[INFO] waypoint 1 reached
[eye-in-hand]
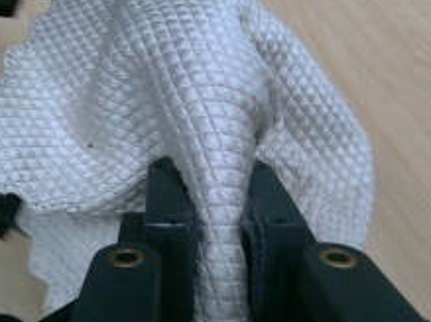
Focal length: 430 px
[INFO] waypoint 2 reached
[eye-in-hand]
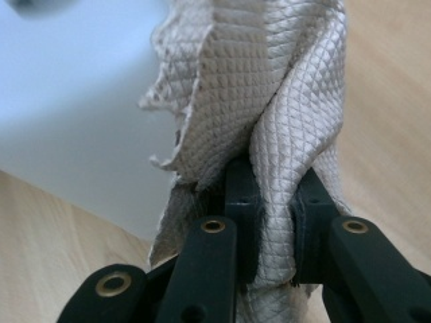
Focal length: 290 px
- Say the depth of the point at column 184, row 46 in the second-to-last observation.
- 9.3 centimetres
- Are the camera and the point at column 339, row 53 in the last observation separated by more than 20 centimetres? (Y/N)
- N
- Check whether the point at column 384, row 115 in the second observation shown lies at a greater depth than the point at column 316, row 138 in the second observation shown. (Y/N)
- Y
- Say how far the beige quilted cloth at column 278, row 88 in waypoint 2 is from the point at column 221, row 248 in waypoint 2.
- 5.3 centimetres
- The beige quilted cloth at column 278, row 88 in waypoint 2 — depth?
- 9.1 centimetres
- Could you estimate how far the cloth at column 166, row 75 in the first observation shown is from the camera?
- 9.2 centimetres
